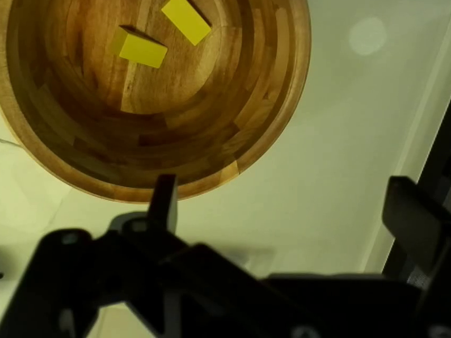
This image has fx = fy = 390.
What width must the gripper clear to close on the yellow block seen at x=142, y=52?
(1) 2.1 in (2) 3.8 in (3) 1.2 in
(3) 1.2 in

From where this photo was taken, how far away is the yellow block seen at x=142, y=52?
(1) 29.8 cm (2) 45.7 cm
(2) 45.7 cm

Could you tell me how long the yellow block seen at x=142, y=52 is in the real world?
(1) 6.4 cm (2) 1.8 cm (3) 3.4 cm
(1) 6.4 cm

